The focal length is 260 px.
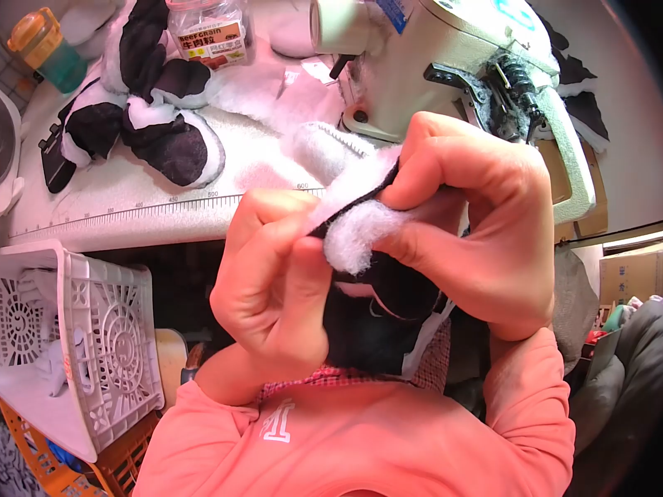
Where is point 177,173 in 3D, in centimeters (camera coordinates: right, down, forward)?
(-15.9, -7.9, 22.3)

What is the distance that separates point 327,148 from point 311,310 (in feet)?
0.413

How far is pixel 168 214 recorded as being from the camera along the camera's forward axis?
0.247 m

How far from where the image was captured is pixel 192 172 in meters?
0.226

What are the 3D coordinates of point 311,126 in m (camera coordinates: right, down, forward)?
(-0.014, -0.098, 0.187)

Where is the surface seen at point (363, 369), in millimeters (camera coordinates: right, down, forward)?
(48, 168, 325)

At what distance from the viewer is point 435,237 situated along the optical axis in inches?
3.79

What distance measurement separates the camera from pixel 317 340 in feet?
0.367

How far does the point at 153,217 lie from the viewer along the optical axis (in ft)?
0.796

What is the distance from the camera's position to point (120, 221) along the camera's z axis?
234 mm

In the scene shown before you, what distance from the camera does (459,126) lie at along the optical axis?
0.297ft

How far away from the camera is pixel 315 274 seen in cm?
10.2

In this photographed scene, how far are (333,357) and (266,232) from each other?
1.005 ft

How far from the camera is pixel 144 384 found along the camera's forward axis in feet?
1.167

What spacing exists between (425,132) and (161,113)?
0.886ft
